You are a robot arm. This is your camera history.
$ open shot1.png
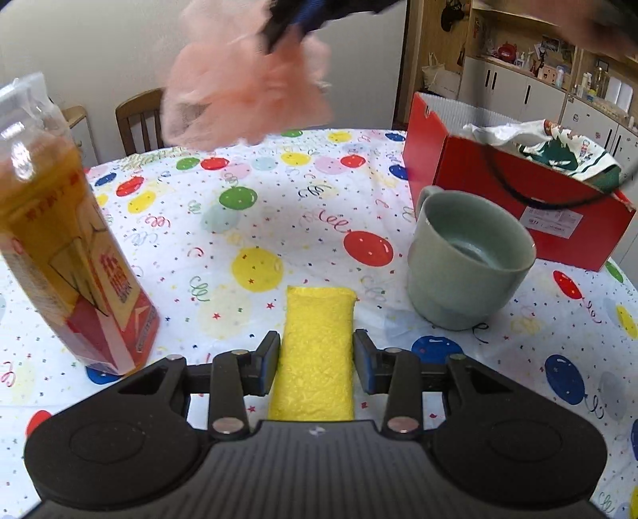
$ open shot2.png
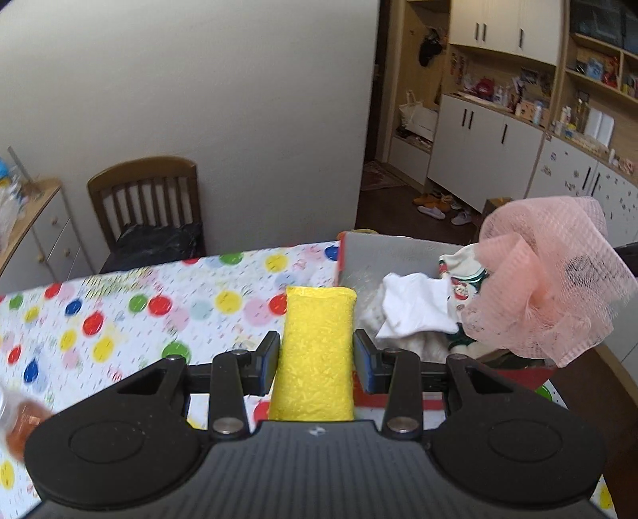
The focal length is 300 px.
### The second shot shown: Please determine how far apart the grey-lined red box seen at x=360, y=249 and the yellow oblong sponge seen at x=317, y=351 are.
Roughly 307mm

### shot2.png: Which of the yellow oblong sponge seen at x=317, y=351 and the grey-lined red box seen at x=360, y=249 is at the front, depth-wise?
The yellow oblong sponge

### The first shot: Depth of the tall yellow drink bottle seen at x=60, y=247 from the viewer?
Roughly 99mm

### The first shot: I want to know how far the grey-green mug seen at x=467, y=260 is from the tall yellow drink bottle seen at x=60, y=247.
Roughly 209mm

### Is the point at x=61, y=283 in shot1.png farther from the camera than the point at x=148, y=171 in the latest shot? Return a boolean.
False

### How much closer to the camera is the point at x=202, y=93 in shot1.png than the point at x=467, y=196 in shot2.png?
1943mm

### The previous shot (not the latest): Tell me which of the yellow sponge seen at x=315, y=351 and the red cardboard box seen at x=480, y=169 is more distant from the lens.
The red cardboard box

